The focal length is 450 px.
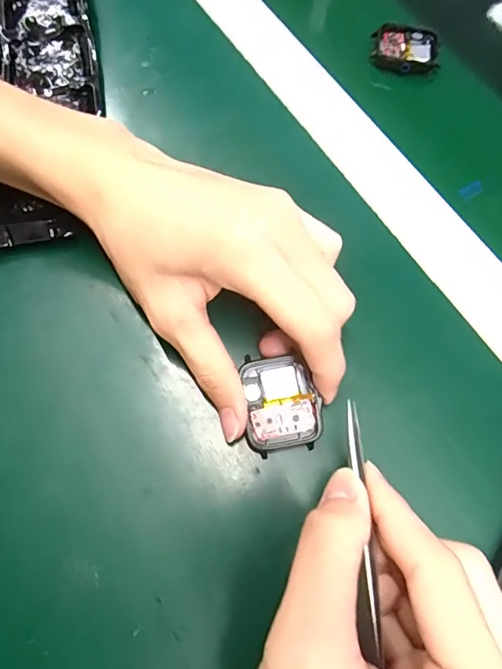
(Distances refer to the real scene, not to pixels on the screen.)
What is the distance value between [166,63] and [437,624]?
13.52 inches

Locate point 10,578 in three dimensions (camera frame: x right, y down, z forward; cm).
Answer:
(-10.5, 10.6, 19.7)

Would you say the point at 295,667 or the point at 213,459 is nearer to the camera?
the point at 295,667

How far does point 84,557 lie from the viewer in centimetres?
20.1

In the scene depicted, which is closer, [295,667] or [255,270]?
[295,667]

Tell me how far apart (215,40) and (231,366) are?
242 mm

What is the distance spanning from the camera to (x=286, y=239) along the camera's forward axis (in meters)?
0.180

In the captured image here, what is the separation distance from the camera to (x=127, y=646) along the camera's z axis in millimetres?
190

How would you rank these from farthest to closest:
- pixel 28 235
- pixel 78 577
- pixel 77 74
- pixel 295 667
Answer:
pixel 77 74 > pixel 28 235 > pixel 78 577 > pixel 295 667

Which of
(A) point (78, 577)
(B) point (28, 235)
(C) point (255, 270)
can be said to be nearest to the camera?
(C) point (255, 270)

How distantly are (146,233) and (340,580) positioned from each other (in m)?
0.157

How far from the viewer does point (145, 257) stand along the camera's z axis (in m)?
0.203

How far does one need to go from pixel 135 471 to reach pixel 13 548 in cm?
6.0

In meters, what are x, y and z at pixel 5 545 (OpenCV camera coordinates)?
(-0.108, 0.093, 0.200)

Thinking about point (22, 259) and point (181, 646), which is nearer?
point (181, 646)

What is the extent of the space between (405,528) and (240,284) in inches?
4.29

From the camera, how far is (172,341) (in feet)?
0.697

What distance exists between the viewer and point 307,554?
5.96 inches

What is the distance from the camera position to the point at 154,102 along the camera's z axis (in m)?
0.301

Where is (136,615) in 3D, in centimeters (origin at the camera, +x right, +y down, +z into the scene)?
(-4.9, 12.1, 19.4)

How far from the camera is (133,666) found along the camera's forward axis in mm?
187

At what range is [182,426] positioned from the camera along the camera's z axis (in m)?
0.221

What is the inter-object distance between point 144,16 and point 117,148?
0.577 feet
